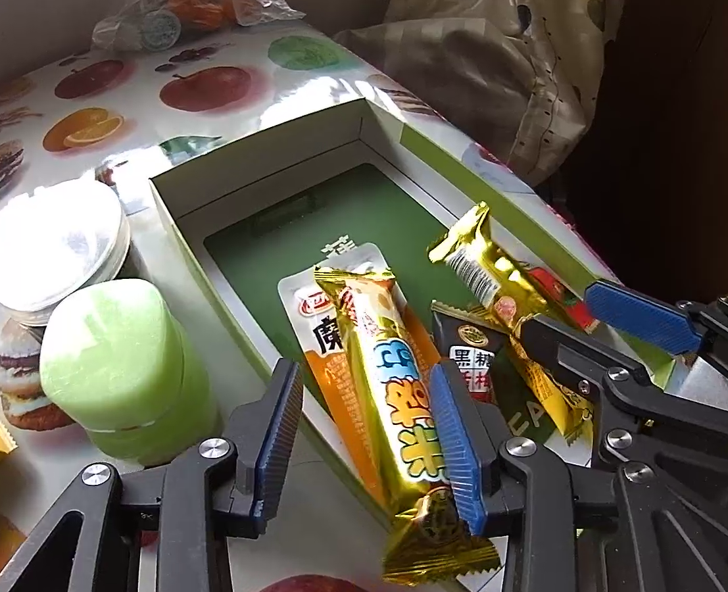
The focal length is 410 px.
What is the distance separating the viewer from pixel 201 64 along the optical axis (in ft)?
1.065

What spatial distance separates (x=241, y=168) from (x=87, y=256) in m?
0.114

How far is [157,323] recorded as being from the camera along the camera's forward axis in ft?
0.365

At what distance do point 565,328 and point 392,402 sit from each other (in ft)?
0.219

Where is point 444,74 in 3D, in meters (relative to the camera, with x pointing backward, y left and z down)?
(-0.514, -0.117, -0.318)

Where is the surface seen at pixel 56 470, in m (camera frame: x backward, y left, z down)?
(-0.130, 0.137, 0.081)

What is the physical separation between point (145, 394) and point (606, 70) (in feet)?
2.691

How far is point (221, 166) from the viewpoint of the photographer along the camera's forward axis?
205mm

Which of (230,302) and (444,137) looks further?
(444,137)

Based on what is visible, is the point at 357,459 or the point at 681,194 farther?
the point at 681,194

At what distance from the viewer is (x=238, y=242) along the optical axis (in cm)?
20.7

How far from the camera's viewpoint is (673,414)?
83 mm

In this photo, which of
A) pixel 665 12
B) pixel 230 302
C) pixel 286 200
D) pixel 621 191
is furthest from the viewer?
pixel 621 191

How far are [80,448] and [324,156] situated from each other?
8.56 inches

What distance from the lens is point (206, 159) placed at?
0.639 ft

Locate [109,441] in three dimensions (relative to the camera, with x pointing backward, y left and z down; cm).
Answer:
(-10.9, 8.4, 5.0)

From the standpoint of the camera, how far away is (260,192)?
227mm

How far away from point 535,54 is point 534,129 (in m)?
0.113

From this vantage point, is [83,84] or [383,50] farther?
[383,50]

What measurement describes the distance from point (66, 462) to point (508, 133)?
0.615m

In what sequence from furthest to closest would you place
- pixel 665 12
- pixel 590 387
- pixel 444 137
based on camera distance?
pixel 665 12 > pixel 444 137 > pixel 590 387

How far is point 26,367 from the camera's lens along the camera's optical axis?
0.151 m

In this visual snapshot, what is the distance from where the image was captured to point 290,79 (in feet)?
1.026
